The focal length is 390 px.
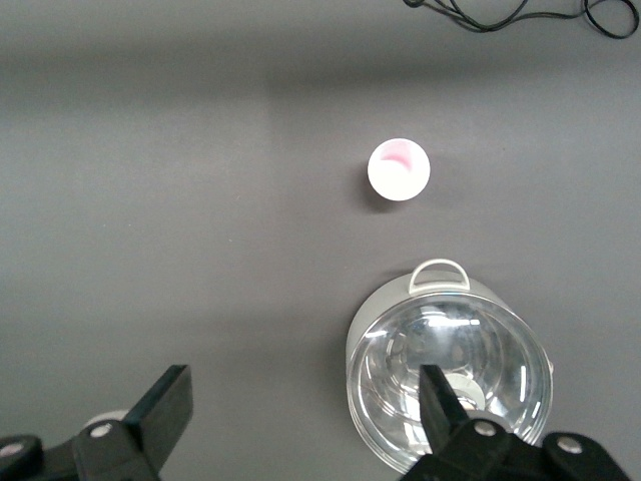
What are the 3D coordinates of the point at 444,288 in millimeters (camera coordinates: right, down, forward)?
(143, 54, 457)

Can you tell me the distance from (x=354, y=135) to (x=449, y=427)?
1.630 ft

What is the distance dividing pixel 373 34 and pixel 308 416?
584 mm

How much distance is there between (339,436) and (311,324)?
18.9cm

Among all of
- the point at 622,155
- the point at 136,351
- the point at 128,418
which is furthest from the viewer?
the point at 136,351

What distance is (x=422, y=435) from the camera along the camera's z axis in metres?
0.479

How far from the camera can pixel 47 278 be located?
624 millimetres

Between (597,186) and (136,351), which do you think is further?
(136,351)

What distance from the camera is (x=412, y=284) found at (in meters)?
0.462

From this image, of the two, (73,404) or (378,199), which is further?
(73,404)

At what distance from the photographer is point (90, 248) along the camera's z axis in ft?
2.011

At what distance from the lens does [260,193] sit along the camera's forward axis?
0.582 metres

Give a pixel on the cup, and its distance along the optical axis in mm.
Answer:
(399, 169), 549 mm

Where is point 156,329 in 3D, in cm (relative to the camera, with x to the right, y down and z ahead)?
(-26.7, 14.0, 61.9)

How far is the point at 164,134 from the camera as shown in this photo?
58.4cm

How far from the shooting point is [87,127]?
592mm

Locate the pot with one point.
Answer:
(451, 367)

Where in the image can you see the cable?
(554, 15)

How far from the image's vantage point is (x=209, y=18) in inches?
22.12

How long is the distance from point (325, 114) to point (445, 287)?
11.68 inches
